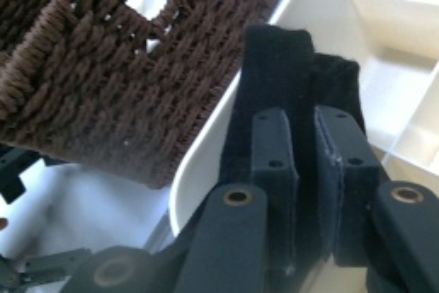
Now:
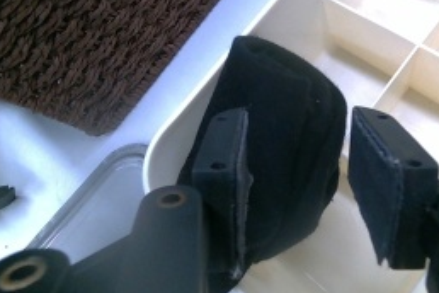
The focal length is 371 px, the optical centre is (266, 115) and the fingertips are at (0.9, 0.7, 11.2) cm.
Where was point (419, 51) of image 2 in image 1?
out of view
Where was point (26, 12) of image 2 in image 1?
[66, 71]
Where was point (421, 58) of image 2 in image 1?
out of view
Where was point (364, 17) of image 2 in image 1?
out of view
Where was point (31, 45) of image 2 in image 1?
[77, 102]
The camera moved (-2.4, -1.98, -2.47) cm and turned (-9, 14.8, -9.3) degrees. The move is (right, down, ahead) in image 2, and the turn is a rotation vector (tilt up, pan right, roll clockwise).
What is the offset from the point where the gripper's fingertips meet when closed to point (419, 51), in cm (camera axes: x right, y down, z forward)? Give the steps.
Same point in image 1: out of view, so can't triangulate
Estimated depth ≈ 17.3 cm
Right of the camera = (x - centre x) * depth / focal length = (419 - 266) * 17.3 / 371 = 7.1 cm
Down from the camera = (y - centre y) * depth / focal length = (51 - 115) * 17.3 / 371 = -3.0 cm
From the fingertips = (right, down, depth) - fingertips = (7.1, -3.0, 17.3) - (0.9, 0.7, 11.2) = (6.2, -3.7, 6.1) cm
Is that point where the fingertips would close? no
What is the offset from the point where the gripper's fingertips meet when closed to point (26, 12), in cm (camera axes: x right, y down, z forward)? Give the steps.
Same point in image 1: (66, 71)
Lens distortion: small
Corrected for the turn = (66, 71) rotated by (9, -14.8, 9.3) degrees = (-76, -55)
Parallax in x = -76 - 26 = -102 px
Pixels from centre = -76 - 266 = -342 px
Depth = (focal length * move right - pixels from centre * move ahead) / parallax = (371 * (-2.4) - (-342) * (-2.47)) / (-102) = (-890.4 - 844.74) / (-102) = -1735.14 / (-102) = 17.0 cm
Right of the camera = (x - centre x) * depth / focal length = (26 - 266) * 17.0 / 371 = -11.0 cm
Down from the camera = (y - centre y) * depth / focal length = (12 - 115) * 17.0 / 371 = -4.7 cm
From the fingertips = (right, down, depth) - fingertips = (-11.0, -4.7, 17.0) - (0.9, 0.7, 11.2) = (-11.9, -5.4, 5.8) cm
Is that point where the fingertips would close? no
